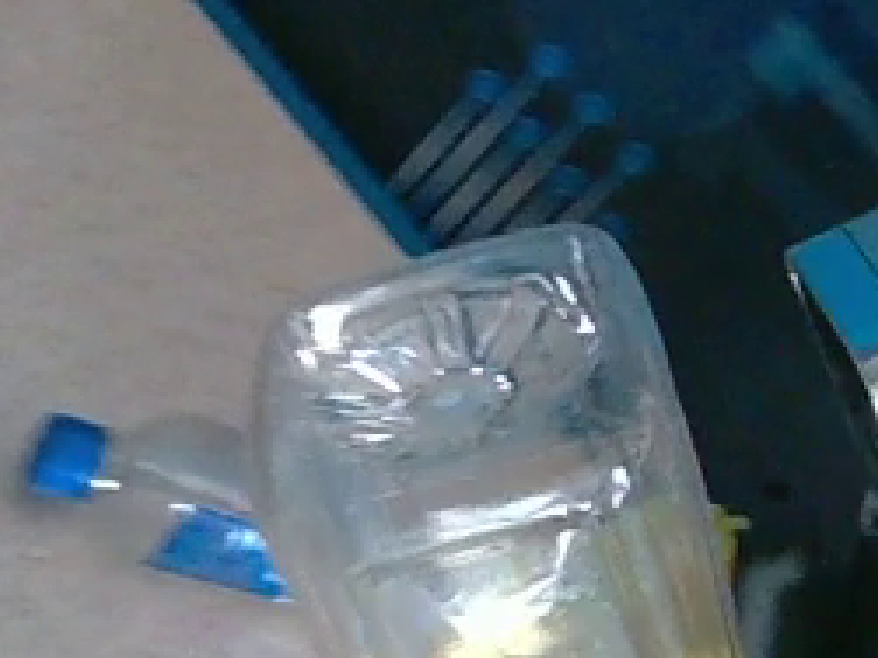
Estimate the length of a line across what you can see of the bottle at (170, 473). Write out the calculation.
Real span ≈ 6.1 cm
Edge pixels: (147, 562), (187, 414)
Apparent span = √((187 - 147)² + (562 - 414)²) = 153 px
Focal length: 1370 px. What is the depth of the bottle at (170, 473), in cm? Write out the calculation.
Distance = focal length · real span / apparent span = 1370 · 6.1 / 153 = 54.6 cm
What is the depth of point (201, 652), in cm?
54.6
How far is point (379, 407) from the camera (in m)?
0.194
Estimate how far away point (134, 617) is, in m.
0.536
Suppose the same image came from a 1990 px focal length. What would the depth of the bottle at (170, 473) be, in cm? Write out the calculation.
Distance = focal length · real span / apparent span = 1990 · 6.1 / 153 = 79.3 cm
